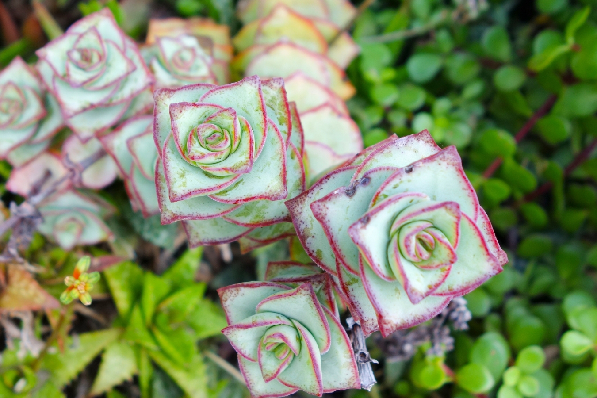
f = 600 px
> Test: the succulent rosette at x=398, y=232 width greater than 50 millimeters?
No.
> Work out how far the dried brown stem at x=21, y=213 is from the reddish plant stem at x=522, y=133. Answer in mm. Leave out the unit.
154
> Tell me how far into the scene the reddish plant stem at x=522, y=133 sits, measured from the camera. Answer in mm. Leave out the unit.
193
